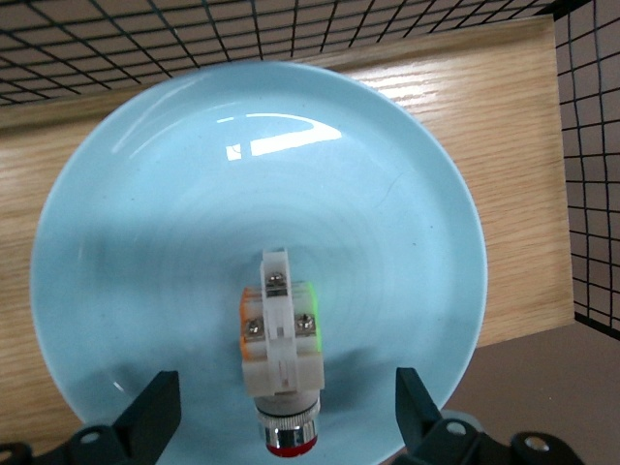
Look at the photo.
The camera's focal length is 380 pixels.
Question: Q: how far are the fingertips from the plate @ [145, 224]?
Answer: ~9.2 centimetres.

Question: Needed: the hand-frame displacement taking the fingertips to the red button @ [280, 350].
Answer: Left 0.1 centimetres, then up 2.3 centimetres, then back 2.6 centimetres.

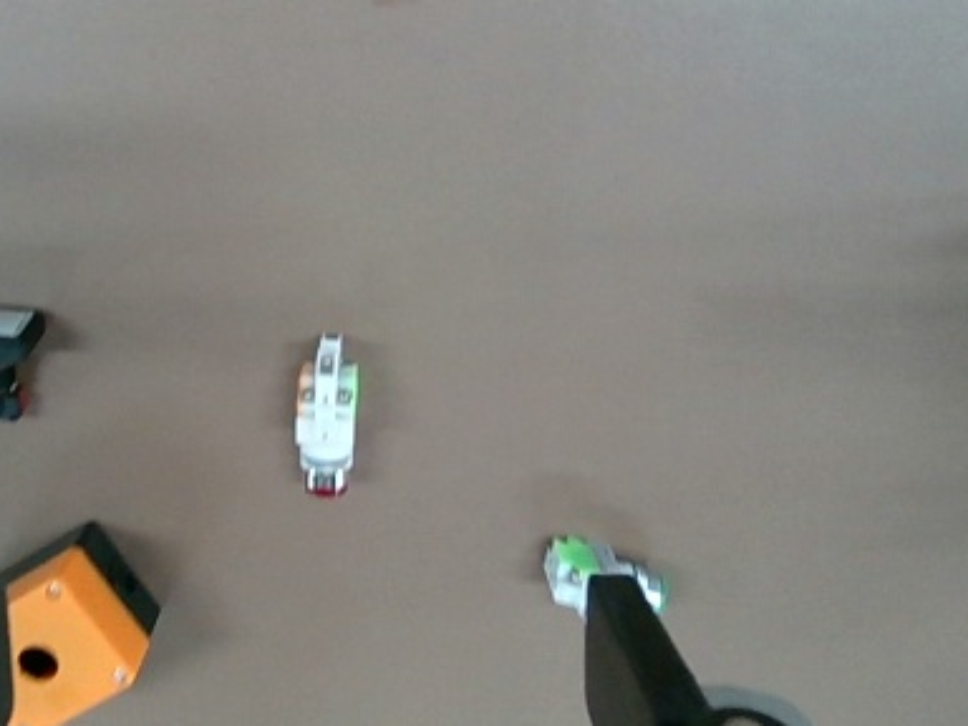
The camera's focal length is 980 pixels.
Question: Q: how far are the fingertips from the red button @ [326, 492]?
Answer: ~35.8 centimetres.

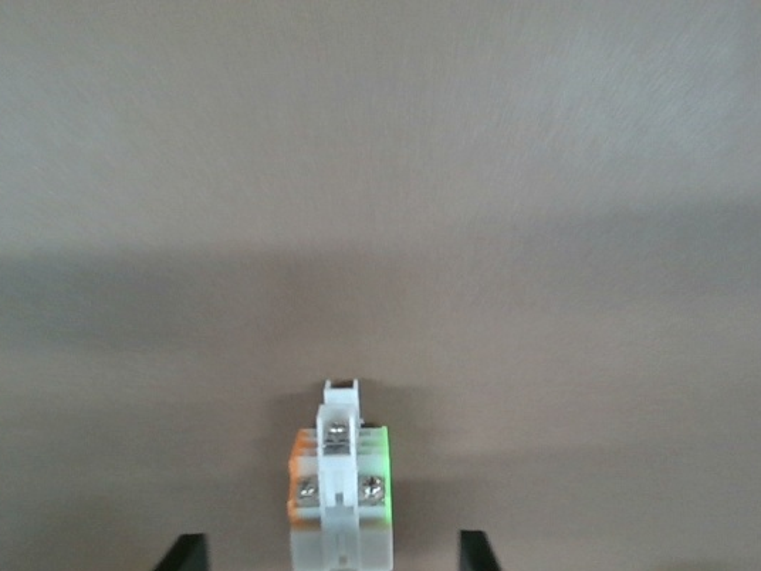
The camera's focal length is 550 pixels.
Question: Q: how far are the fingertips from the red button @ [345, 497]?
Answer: ~2.2 centimetres.

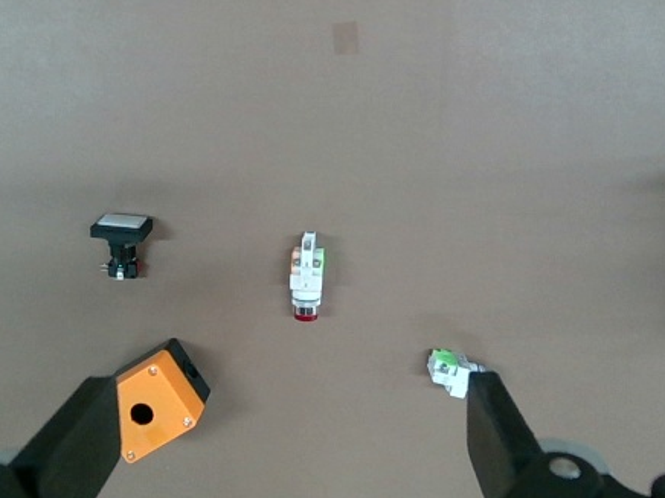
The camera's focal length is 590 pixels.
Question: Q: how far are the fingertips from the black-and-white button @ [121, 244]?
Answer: ~43.7 centimetres.

